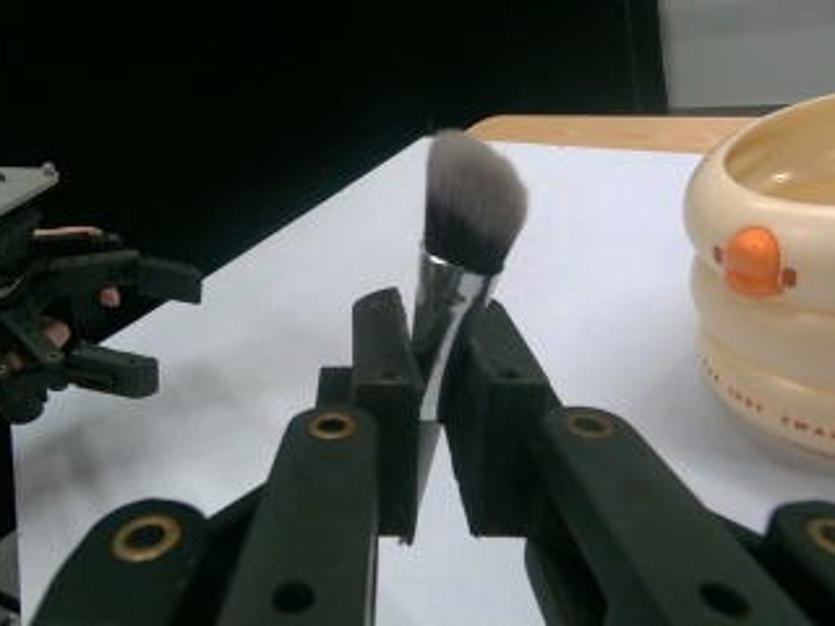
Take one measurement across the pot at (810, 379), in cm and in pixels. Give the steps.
Real size ~ 12.3 cm
Edge pixels: (803, 103), (803, 444)
Apparent size = 444 - 103 = 341 px
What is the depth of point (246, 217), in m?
1.255
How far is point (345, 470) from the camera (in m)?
0.063
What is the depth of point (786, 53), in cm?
142.1
